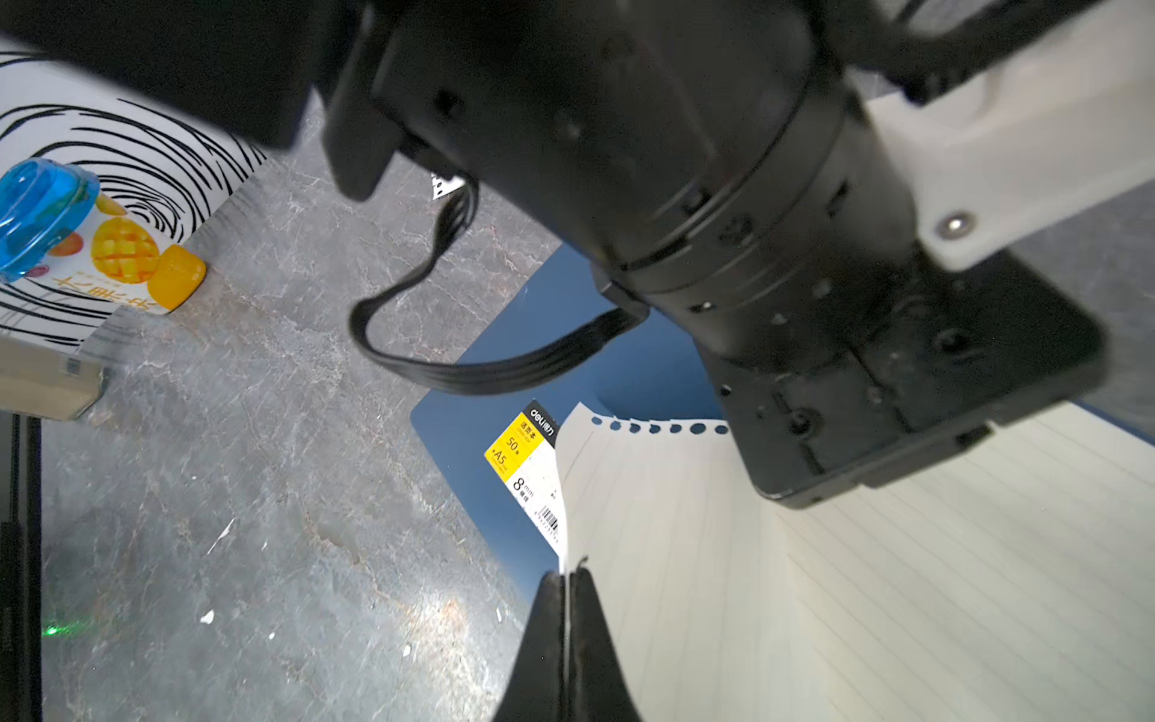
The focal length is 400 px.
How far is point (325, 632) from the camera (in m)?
0.220
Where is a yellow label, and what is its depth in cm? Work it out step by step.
Position in the image: (515, 444)
Edge pixels: (494, 469), (533, 425)
Size in the image = √((533 - 494)² + (469 - 425)²) = 59 px
Actual size ≈ 3.1 cm
Depth = focal length · actual size / size in the image = 400 · 3.1 / 59 = 21.0 cm
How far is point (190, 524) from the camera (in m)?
0.280
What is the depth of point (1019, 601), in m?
0.140
